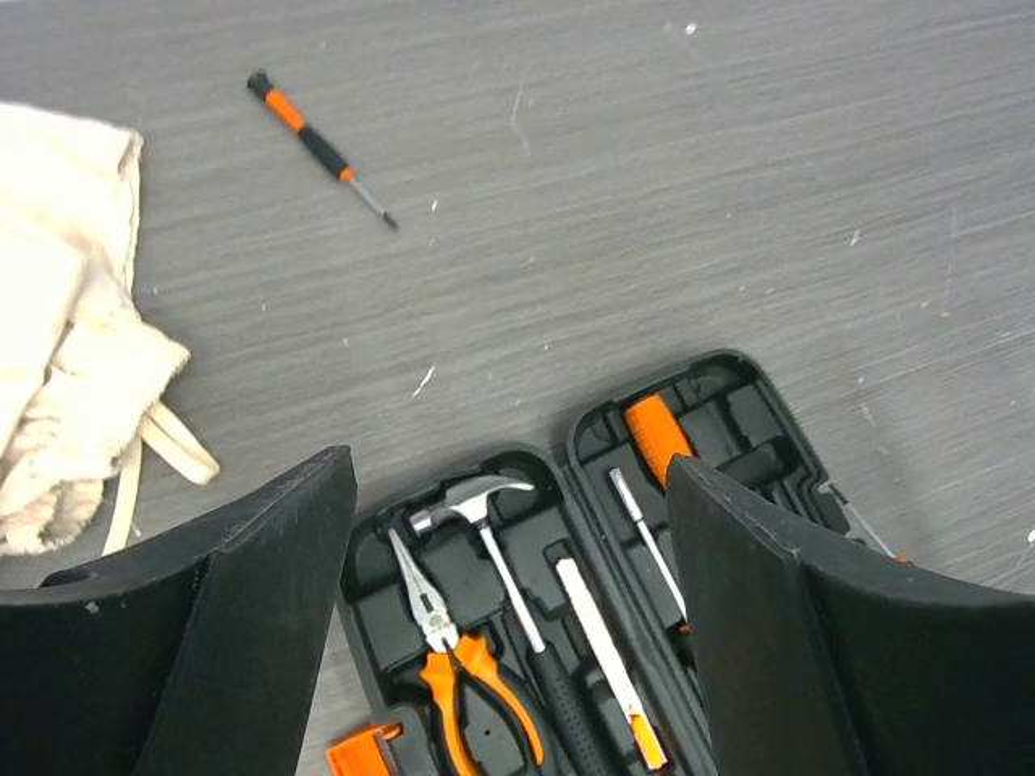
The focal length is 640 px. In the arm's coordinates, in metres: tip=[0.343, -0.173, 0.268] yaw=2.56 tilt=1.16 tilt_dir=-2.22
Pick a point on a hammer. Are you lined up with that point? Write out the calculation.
Hammer: pixel (464, 501)
Where the gripper would land if lowered vertically: (450, 526)
Offset right in the picture ~ 0.008 m
Offset up in the picture ~ 0.014 m
Picture right, in the arm's axes = (cos(yaw), sin(yaw)) = (cos(2.56), sin(2.56)) = (-0.836, 0.549)
Picture up, in the arm's axes = (-sin(yaw), cos(yaw)) = (-0.549, -0.836)
Move = offset right * picture right + offset up * picture up = 0.008 * (-0.836, 0.549) + 0.014 * (-0.549, -0.836) = (-0.014, -0.007) m
Target = tip + move = (0.343, -0.173) + (-0.014, -0.007) = (0.329, -0.180) m
Length of the move = sqrt((-0.014)**2 + (-0.007)**2) = 0.016 m
Lined up (within 0.02 m)? 0.016 < 0.02, so yes
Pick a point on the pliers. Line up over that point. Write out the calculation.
Pliers: pixel (429, 610)
Where the gripper would land if lowered vertically: (450, 526)
Offset right in the picture ~ -0.010 m
Offset up in the picture ~ -0.046 m
Picture right, in the arm's axes = (cos(yaw), sin(yaw)) = (cos(2.56), sin(2.56)) = (-0.836, 0.549)
Picture up, in the arm's axes = (-sin(yaw), cos(yaw)) = (-0.549, -0.836)
Move = offset right * picture right + offset up * picture up = -0.010 * (-0.836, 0.549) + (-0.046) * (-0.549, -0.836) = (0.034, 0.033) m
Target = tip + move = (0.343, -0.173) + (0.034, 0.033) = (0.377, -0.140) m
Length of the move = sqrt(0.034**2 + 0.033**2) = 0.047 m
Already lined up (within 0.02 m)? 0.047 >= 0.02, so no
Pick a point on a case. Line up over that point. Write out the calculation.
Case: pixel (738, 424)
Where the gripper would land if lowered vertically: (450, 526)
Offset right in the picture ~ 0.181 m
Offset up in the picture ~ 0.067 m
Picture right, in the arm's axes = (cos(yaw), sin(yaw)) = (cos(2.56), sin(2.56)) = (-0.836, 0.549)
Picture up, in the arm's axes = (-sin(yaw), cos(yaw)) = (-0.549, -0.836)
Move = offset right * picture right + offset up * picture up = 0.181 * (-0.836, 0.549) + 0.067 * (-0.549, -0.836) = (-0.188, 0.043) m
Target = tip + move = (0.343, -0.173) + (-0.188, 0.043) = (0.155, -0.130) m
Length of the move = sqrt((-0.188)**2 + 0.043**2) = 0.193 m
Already lined up (within 0.02 m)? 0.193 >= 0.02, so no
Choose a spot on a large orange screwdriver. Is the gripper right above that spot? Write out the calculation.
Large orange screwdriver: pixel (655, 429)
Where the gripper would land if lowered vertically: (450, 526)
Offset right in the picture ~ 0.124 m
Offset up in the picture ~ 0.060 m
Picture right, in the arm's axes = (cos(yaw), sin(yaw)) = (cos(2.56), sin(2.56)) = (-0.836, 0.549)
Picture up, in the arm's axes = (-sin(yaw), cos(yaw)) = (-0.549, -0.836)
Move = offset right * picture right + offset up * picture up = 0.124 * (-0.836, 0.549) + 0.060 * (-0.549, -0.836) = (-0.137, 0.018) m
Target = tip + move = (0.343, -0.173) + (-0.137, 0.018) = (0.206, -0.155) m
Length of the move = sqrt((-0.137)**2 + 0.018**2) = 0.138 m
Lined up (within 0.02 m)? 0.138 >= 0.02, so no
